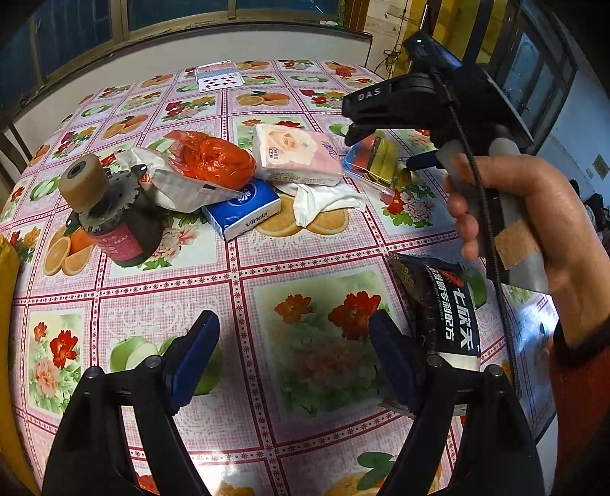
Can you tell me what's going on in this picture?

A hand holds a black and grey gripper device over a table with a patterned cloth, where a dark bottle, some packages, a white tissue-like piece and other small items are laid out, while two dark jaws reach in from the bottom edge.

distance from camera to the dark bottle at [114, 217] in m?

0.118m

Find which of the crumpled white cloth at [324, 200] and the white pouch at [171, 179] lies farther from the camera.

the crumpled white cloth

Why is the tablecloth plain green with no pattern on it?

It isn't plain green; the tablecloth is patterned with flowers and fruit in a grid of red and white bands.

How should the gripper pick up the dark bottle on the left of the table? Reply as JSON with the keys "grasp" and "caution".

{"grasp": "close the jaws around the body from the sides, keeping the bottle upright", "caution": "avoid lifting it by the top, which might come loose, and don't knock the bags beside it"}

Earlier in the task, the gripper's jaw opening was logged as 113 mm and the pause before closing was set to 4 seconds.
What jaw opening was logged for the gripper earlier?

The jaw opening was logged as 113 mm.

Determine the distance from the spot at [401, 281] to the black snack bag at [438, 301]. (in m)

0.051m

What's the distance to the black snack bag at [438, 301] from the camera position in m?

0.123m

